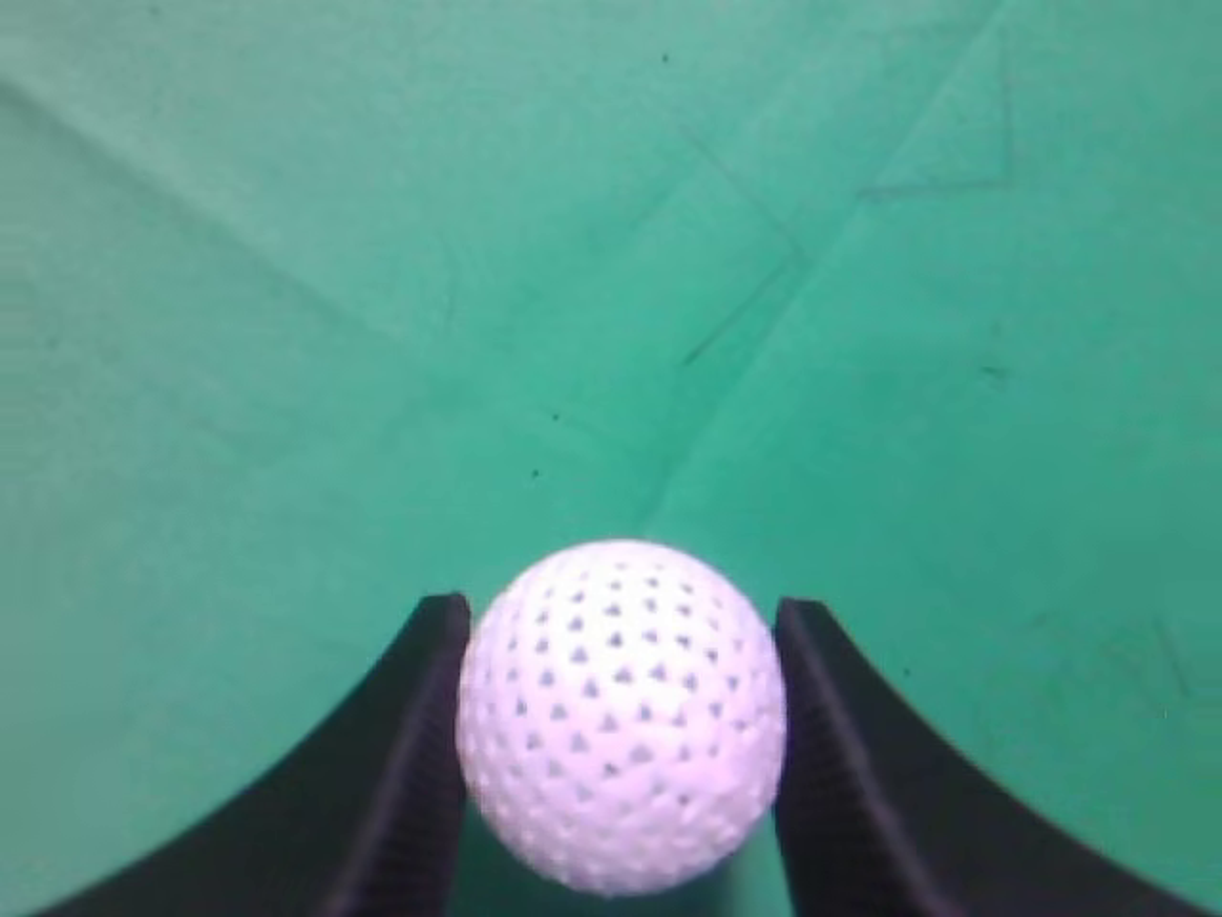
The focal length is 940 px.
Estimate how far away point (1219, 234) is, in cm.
18.7
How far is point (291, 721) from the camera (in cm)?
16.5
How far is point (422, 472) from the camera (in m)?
0.17
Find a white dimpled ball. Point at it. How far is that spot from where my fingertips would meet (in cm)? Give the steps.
Where the fingertips would meet: at (629, 673), depth ≈ 12.0 cm
White dimpled ball: at (625, 717), depth ≈ 9.5 cm
Ahead = object depth - fingertip depth = 9.5 - 12.0 = -2.5 cm
Right of the fingertips ≈ -0.1 cm
Down from the fingertips ≈ -0.2 cm
Straight-line distance = sqrt(ahead^2 + right^2 + down^2) = sqrt((-2.5)^2 + (-0.1)^2 + (-0.2)^2) = 2.5 cm
